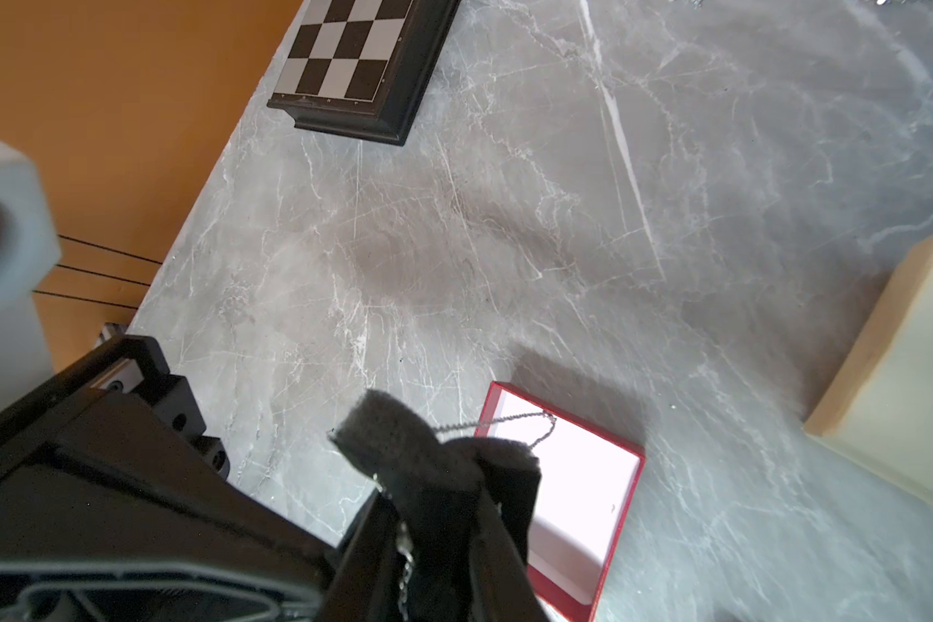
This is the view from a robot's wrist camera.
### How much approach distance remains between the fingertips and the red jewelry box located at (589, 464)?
85 mm forward.

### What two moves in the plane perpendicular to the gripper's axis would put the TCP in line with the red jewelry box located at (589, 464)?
88 mm right, 90 mm down.

